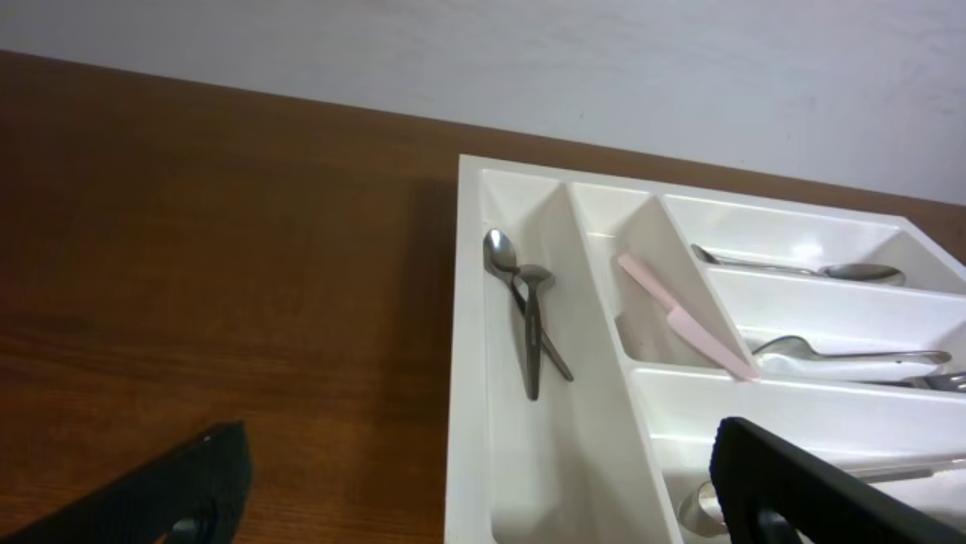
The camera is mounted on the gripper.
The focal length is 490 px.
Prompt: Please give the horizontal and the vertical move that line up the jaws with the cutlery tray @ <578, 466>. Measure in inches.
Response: To point right at the cutlery tray, I need to shift 2.1 in right and 5.6 in down.

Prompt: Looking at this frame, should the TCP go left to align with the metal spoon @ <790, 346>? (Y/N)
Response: N

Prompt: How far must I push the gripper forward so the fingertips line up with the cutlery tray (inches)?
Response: Measured along the approach axis, the fingertips are short of the cutlery tray by 4.9 in.

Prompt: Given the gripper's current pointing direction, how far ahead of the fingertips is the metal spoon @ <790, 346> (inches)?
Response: Looking down the gripper's axis, the fingertips are behind the metal spoon @ <790, 346> by 8.5 in.

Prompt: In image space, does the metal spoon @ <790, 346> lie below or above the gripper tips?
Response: In the image, the metal spoon @ <790, 346> is above the gripper tips.

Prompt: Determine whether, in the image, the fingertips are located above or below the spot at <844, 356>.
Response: In the image, the fingertips are below the spot at <844, 356>.

